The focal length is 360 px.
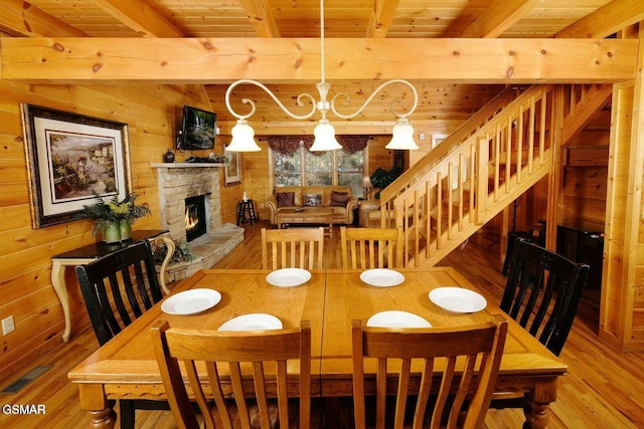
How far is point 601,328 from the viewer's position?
2801mm

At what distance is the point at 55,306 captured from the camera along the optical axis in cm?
283

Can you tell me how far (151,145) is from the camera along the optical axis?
4254 millimetres

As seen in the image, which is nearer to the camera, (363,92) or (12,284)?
(12,284)

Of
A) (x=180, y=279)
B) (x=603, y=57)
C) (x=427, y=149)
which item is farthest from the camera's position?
(x=427, y=149)

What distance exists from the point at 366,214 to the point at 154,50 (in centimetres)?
443

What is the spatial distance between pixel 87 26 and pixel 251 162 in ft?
19.7

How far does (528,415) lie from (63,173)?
3.36m

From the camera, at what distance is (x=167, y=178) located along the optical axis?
14.7ft

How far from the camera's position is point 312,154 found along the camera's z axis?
9.02 metres

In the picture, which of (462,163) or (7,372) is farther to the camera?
(462,163)

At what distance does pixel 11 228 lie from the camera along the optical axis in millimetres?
2412

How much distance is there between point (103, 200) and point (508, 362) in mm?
3389

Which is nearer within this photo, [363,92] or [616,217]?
[616,217]

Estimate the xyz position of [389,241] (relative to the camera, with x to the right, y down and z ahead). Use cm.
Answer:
(46, 18, 245)

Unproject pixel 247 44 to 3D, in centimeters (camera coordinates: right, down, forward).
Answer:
(-49, -111, 236)

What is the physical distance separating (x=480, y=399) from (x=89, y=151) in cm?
341

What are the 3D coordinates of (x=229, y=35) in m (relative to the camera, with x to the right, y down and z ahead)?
(-0.81, -1.57, 3.16)

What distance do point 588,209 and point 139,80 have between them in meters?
4.49

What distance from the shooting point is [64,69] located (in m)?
2.30

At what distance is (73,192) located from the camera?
296 centimetres

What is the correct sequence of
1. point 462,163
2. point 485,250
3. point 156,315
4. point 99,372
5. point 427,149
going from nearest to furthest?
point 99,372 < point 156,315 < point 462,163 < point 485,250 < point 427,149

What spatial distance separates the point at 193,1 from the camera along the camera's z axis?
2467mm
